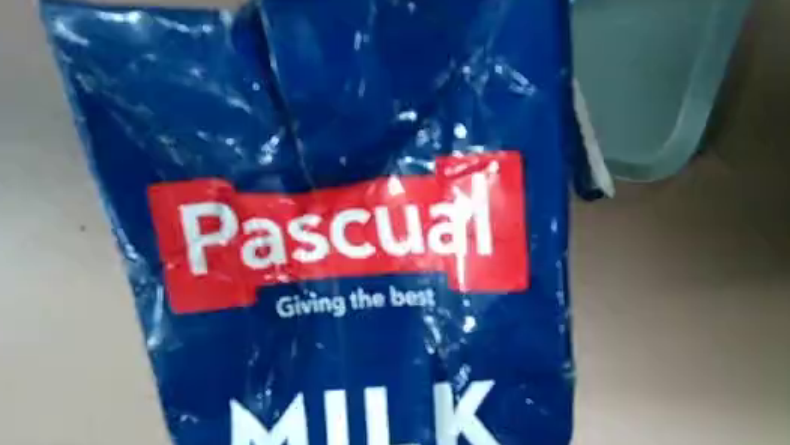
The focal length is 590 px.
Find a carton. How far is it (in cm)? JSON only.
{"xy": [365, 278], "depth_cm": 7.4}
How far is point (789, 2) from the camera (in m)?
0.33
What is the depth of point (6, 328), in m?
0.37
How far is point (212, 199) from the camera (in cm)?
7.2
